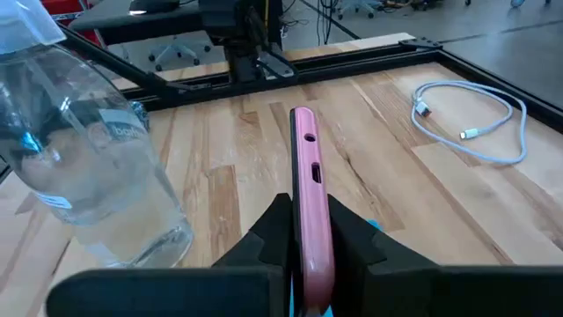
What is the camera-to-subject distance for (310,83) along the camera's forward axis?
1.721 feet

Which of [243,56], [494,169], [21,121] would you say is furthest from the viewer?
[243,56]

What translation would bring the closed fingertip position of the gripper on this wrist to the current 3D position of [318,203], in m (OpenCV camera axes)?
(0.000, -0.005, -0.026)

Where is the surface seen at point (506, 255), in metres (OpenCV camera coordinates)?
(0.190, 0.082, 0.240)

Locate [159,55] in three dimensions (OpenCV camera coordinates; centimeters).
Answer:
(-106.9, -89.5, 248.5)

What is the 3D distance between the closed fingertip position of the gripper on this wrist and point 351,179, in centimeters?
22.8

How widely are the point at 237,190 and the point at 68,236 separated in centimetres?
18.2

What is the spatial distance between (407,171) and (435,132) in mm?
92

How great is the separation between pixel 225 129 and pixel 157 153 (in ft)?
0.337

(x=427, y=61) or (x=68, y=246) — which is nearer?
(x=68, y=246)

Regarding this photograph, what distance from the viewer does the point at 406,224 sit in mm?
273

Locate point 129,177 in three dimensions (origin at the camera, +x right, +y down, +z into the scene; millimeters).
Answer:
(-105, 13, 197)

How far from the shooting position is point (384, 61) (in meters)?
0.536

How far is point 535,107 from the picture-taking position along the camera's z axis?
38.0 cm

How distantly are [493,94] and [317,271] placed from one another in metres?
0.503

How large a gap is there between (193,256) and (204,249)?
1.1 centimetres

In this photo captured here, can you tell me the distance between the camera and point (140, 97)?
50.9 cm

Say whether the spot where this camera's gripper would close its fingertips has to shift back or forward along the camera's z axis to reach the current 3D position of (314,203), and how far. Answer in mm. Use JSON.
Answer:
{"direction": "back", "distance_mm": 27}

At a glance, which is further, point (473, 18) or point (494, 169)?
point (473, 18)

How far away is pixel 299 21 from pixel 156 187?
3777 millimetres

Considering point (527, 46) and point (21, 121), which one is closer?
point (21, 121)

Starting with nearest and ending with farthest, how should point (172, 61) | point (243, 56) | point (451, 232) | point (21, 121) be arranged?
point (21, 121), point (451, 232), point (243, 56), point (172, 61)

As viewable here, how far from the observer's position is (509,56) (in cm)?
250.6

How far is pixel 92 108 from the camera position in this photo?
0.170m

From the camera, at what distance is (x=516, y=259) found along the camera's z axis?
23.6 cm

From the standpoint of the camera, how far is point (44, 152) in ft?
0.520

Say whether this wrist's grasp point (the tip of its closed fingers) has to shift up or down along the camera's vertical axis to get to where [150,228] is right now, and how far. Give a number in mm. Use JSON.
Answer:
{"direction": "down", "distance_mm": 37}
